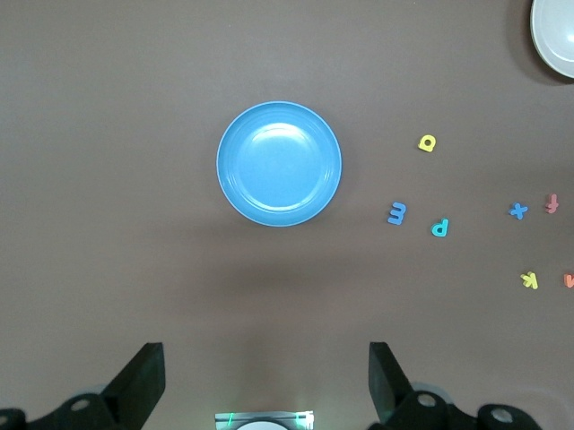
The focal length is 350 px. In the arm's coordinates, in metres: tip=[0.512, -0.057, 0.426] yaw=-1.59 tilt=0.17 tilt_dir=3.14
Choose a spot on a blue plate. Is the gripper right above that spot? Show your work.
Blue plate: at (280, 152)
Where the gripper would land: (282, 190)
Offset right in the picture ≈ -0.002 m
Offset up in the picture ≈ 0.061 m
Picture right, in the arm's axes = (cos(yaw), sin(yaw)) = (cos(-1.59), sin(-1.59)) = (-0.019, -1.000)
Picture up, in the arm's axes = (-sin(yaw), cos(yaw)) = (1.000, -0.019)
Move = offset right × picture right + offset up × picture up = -0.002 × (-0.019, -1.000) + 0.061 × (1.000, -0.019) = (0.061, 0.001) m
Target = tip + move = (0.512, -0.057) + (0.061, 0.001) = (0.573, -0.056) m
Length of the move = √(0.061² + 0.001²) = 0.061 m
Lined up (within 0.02 m)? 0.061 ≥ 0.02, so no
